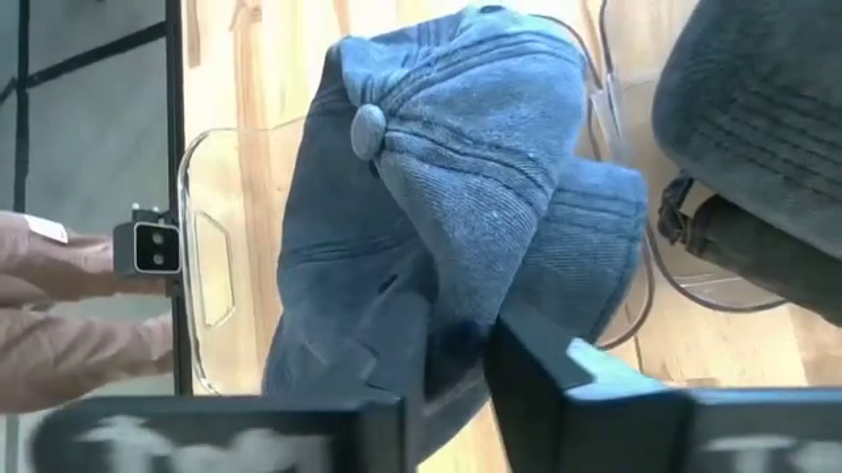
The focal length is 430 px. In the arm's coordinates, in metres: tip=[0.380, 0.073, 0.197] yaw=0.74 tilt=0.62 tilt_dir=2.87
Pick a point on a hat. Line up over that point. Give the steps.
Hat: at (447, 171)
Spot straight below the gripper: (462, 310)
Error right in the picture ≈ 0.000 m
Error up in the picture ≈ 0.034 m
Picture right, in the arm's axes = (cos(yaw), sin(yaw)) = (cos(0.74), sin(0.74)) = (0.738, 0.674)
Picture up, in the arm's axes = (-sin(yaw), cos(yaw)) = (-0.674, 0.738)
Move = error right · picture right + error up · picture up = 0.000 · (0.738, 0.674) + 0.034 · (-0.674, 0.738) = (-0.023, 0.025) m
New position = tip + move = (0.380, 0.073) + (-0.023, 0.025) = (0.357, 0.098) m
Distance to move = √((-0.023)² + 0.025²) = 0.034 m
Lined up before the move (within 0.02 m)? 0.034 ≥ 0.02, so no
